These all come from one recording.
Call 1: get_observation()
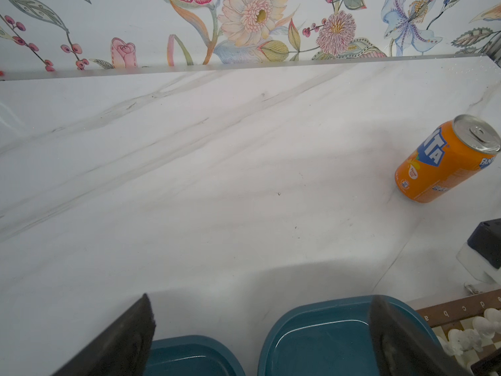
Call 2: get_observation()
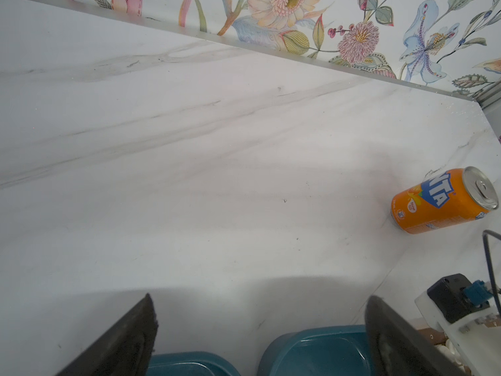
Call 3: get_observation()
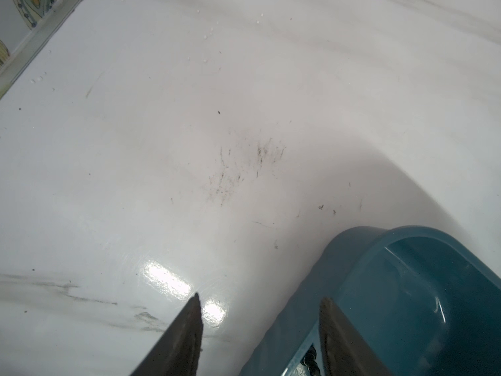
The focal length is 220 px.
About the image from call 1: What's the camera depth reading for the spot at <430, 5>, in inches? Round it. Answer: 19 inches
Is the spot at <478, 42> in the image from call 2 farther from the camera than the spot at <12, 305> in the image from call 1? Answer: yes
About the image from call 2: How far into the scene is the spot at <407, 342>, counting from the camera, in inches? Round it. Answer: 3 inches
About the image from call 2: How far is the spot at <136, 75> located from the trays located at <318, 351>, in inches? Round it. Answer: 17 inches
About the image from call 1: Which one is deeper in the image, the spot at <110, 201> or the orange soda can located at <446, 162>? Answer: the spot at <110, 201>
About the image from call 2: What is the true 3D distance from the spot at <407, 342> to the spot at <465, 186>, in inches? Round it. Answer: 11 inches
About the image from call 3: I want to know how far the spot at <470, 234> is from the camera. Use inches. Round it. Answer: 8 inches
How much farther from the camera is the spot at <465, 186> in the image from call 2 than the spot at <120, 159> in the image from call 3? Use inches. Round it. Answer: 3 inches
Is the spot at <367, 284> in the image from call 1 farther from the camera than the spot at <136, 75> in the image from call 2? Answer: no
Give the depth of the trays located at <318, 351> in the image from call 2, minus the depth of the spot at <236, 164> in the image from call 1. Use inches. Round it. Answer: -4 inches
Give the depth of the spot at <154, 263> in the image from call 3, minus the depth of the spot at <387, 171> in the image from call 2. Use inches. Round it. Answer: -8 inches
